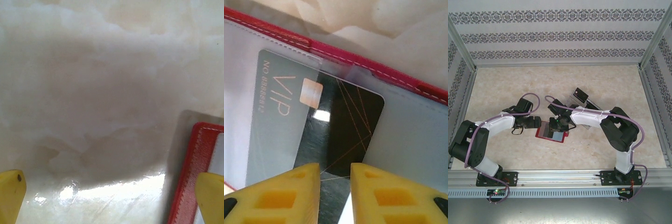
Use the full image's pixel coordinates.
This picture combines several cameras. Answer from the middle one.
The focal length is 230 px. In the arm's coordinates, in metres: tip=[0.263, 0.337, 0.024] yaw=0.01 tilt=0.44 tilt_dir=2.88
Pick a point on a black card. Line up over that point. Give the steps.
Black card: at (345, 120)
Where the gripper would land: (337, 170)
Offset right in the picture: about 0.003 m
Offset up in the picture: about 0.024 m
Picture right, in the arm's axes = (cos(yaw), sin(yaw)) = (cos(0.01), sin(0.01)) = (1.000, 0.010)
Picture up, in the arm's axes = (-sin(yaw), cos(yaw)) = (-0.010, 1.000)
Move = offset right * picture right + offset up * picture up = 0.003 * (1.000, 0.010) + 0.024 * (-0.010, 1.000) = (0.003, 0.024) m
New position = tip + move = (0.263, 0.337) + (0.003, 0.024) = (0.266, 0.361) m
Length of the move = sqrt(0.003^2 + 0.024^2) = 0.024 m
Lined up before moving (within 0.02 m)? 0.024 >= 0.02, so no
